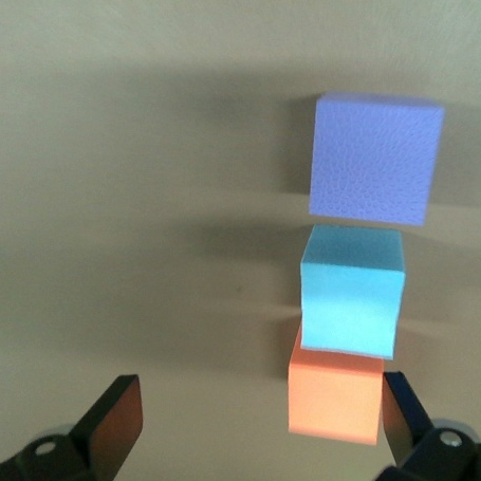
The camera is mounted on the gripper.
Up or down in my own frame, to aim at the orange block at (334, 387)? Answer: down
Up or down in my own frame, to aim at the purple block at (376, 142)? Answer: up
Up or down in my own frame, to aim at the blue block at (353, 274)? Answer: up
Looking at the gripper, is the blue block at (353, 274) off to its left or its right? Answer: right
is the purple block at (376, 142) more right than the gripper fingers Answer: Yep.
Sideways adjustment for the orange block at (334, 387)? (Unit: cm) Round it. Answer: 4 to the right
